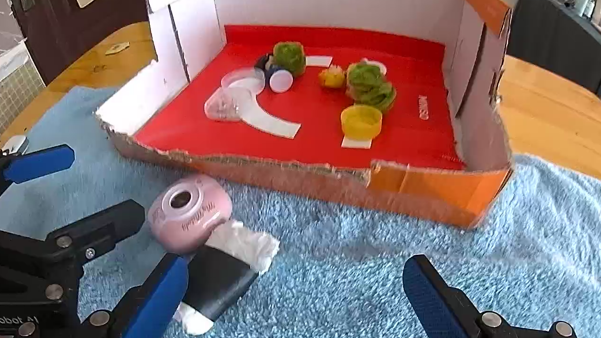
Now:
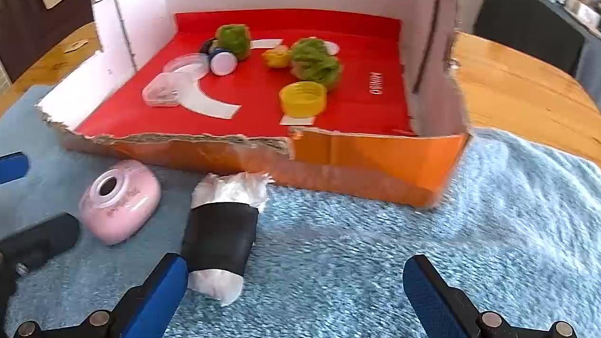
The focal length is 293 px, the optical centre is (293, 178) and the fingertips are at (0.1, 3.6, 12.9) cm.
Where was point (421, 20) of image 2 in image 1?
[467, 50]
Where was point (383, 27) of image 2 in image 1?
[429, 51]
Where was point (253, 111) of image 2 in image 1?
[313, 131]
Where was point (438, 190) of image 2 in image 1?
[481, 214]
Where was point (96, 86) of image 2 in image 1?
[152, 96]
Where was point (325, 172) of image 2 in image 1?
[390, 197]
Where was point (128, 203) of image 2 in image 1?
[203, 217]
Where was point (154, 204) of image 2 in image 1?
[225, 218]
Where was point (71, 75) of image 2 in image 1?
[128, 84]
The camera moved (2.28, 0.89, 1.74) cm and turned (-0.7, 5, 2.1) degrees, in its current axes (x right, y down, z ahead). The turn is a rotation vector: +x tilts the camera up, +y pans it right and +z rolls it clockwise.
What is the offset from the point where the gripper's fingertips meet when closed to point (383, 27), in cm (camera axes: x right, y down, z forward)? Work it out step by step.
Match in image 1: (429, 51)
Lens distortion: large, but it mostly cancels out here
With the camera's turn undone = (429, 51) rotated by (0.7, -5, -2.1) degrees = (395, 47)
Shift in y = 47 - 27 = 20 px
Pixels from centre = 47 - 178 = -131 px
Depth = (focal length * move down - pixels from centre * move ahead) / shift = (293 * 0.89 - (-131) * 1.74) / 20 = (260.77 - (-227.94)) / 20 = 488.71 / 20 = 24.4 cm
Right of the camera ≈ 8.7 cm
Down from the camera ≈ -14.4 cm
From the fingertips = (right, down, depth) - fingertips = (8.7, -14.4, 24.4) - (0.1, 3.6, 12.9) = (8.6, -18.0, 11.5) cm
Would closing now pinch that exact spot? no
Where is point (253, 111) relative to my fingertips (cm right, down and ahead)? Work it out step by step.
Match in image 1: (313, 131)
Lens distortion: small
With the camera's turn undone = (313, 131) rotated by (0.7, -5, -2.1) degrees = (286, 127)
Shift in x = 286 - 253 = 33 px
Pixels from centre = 286 - 293 = -7 px
Depth = (focal length * move right - pixels from centre * move ahead) / shift = (293 * 2.28 - (-7) * 1.74) / 33 = (668.04 - (-12.18)) / 33 = 680.22 / 33 = 20.6 cm
Right of the camera = (x - centre x) * depth / focal length = (253 - 293) * 20.6 / 293 = -2.8 cm
Down from the camera = (y - centre y) * depth / focal length = (111 - 178) * 20.6 / 293 = -4.7 cm
From the fingertips = (right, down, depth) - fingertips = (-2.8, -4.7, 20.6) - (0.1, 3.6, 12.9) = (-2.9, -8.3, 7.7) cm
Would closing now pinch that exact spot? no
